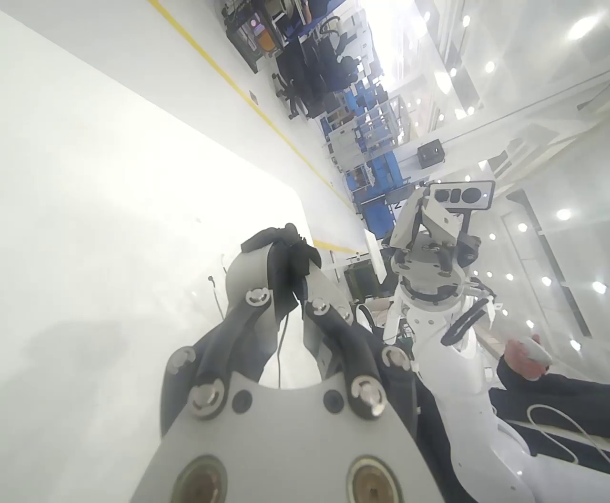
extra camera distance the surface at <328, 226> compared to the surface at <65, 361> - 332 centimetres
extra camera distance the surface at <468, 94> compared to the surface at <282, 415> - 452 centimetres
extra camera distance the surface at <440, 143> compared to the surface at <169, 31> - 300 centimetres
